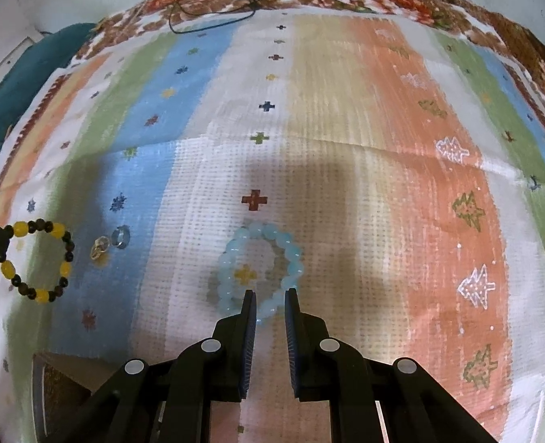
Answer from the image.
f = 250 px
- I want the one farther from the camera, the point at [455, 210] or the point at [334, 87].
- the point at [334, 87]
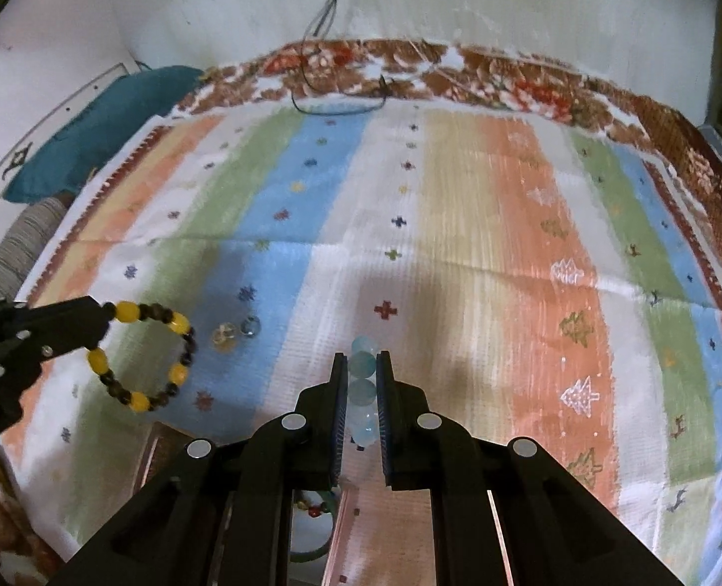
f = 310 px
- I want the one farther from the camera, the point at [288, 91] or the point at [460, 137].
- the point at [288, 91]
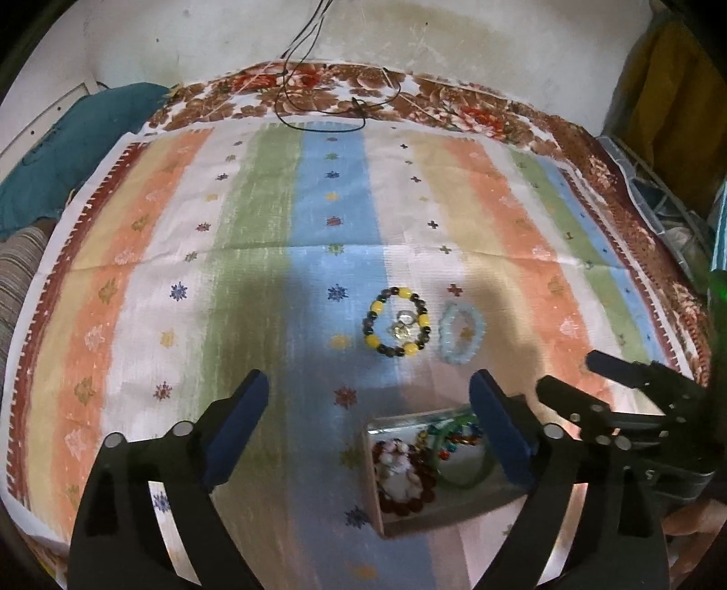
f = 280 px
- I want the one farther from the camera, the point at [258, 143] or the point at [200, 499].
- the point at [258, 143]
